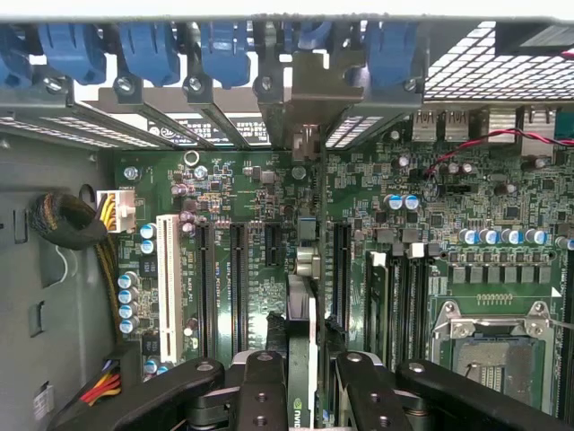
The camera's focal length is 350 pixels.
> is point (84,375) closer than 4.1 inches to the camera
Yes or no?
no
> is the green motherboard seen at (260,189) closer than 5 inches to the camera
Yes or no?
no
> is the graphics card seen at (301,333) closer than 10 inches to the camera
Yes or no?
yes
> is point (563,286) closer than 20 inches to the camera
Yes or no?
yes
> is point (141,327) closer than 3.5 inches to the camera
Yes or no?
no
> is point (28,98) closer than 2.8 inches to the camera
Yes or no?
no
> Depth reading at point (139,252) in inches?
8.4 inches
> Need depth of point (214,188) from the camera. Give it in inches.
8.3 inches
